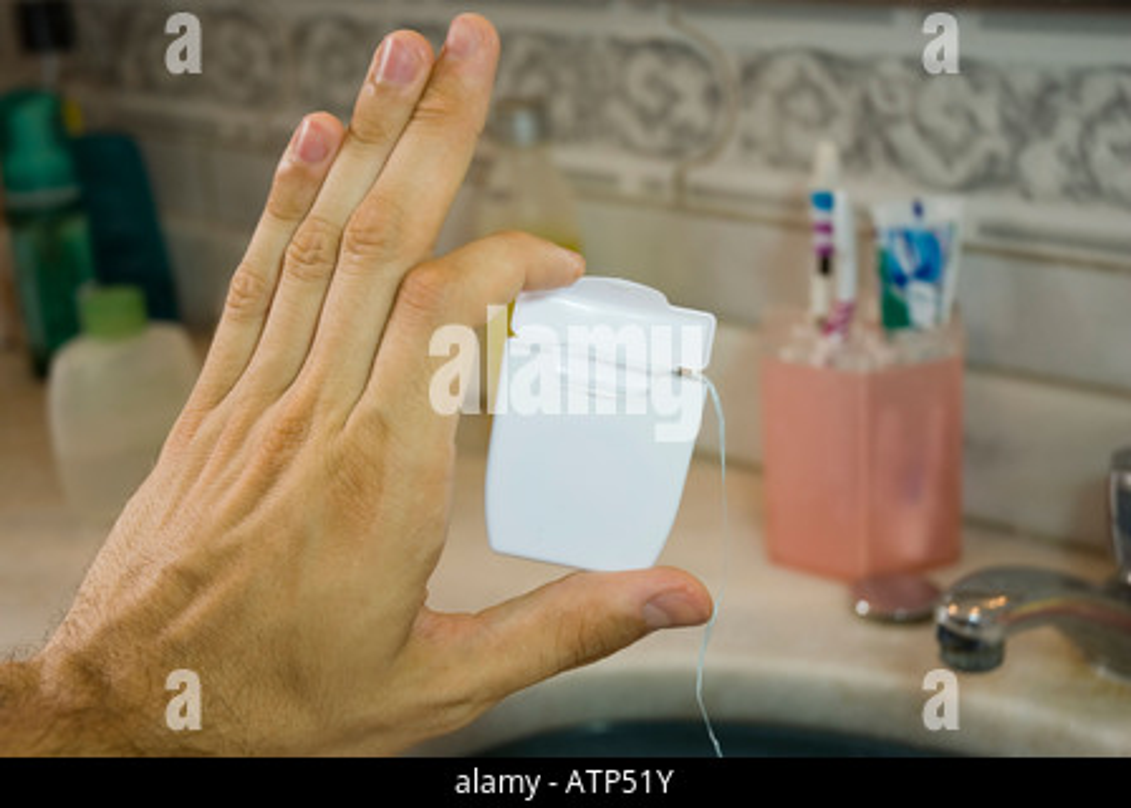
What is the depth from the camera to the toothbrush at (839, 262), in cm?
98.2
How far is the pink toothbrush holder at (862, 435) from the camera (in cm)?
98.3
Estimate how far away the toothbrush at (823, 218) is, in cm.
99.4
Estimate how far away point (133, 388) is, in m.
1.138
